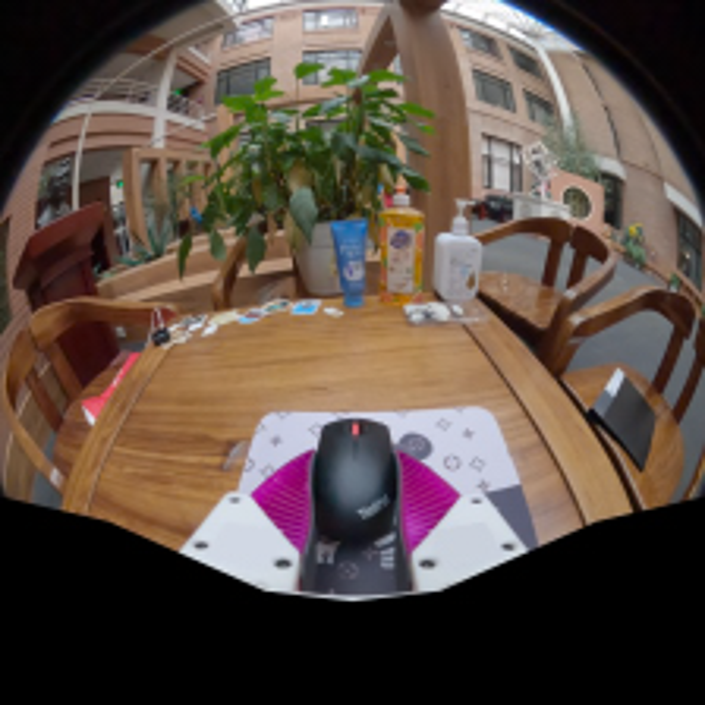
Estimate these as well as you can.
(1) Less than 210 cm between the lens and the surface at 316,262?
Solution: yep
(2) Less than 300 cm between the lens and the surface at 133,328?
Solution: yep
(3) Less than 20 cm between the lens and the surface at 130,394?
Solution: nope
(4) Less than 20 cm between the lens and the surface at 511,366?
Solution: nope
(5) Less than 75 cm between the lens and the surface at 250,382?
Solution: yep
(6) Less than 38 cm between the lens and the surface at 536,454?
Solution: yep
